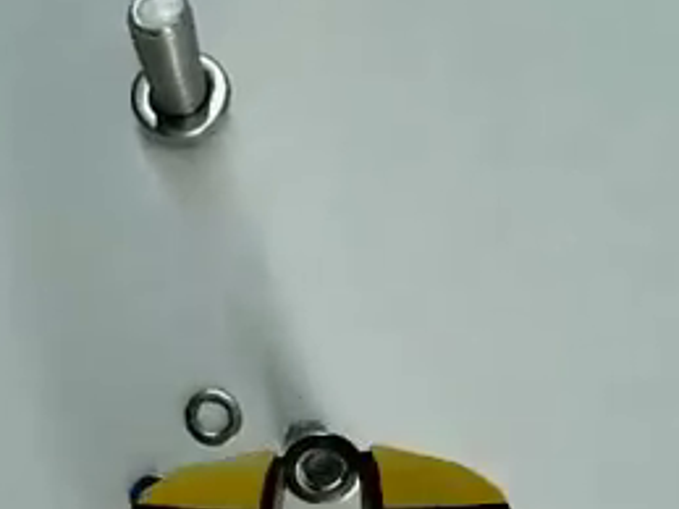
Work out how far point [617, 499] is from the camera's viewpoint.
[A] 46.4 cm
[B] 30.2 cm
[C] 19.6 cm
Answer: [C]
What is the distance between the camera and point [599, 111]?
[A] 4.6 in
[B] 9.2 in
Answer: [B]
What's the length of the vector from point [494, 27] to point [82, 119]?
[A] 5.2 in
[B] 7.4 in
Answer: [B]
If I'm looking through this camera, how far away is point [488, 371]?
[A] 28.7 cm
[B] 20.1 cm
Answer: [B]
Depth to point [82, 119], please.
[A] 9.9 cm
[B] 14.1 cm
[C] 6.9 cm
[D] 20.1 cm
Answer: [D]
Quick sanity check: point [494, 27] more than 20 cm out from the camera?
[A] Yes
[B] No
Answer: [A]
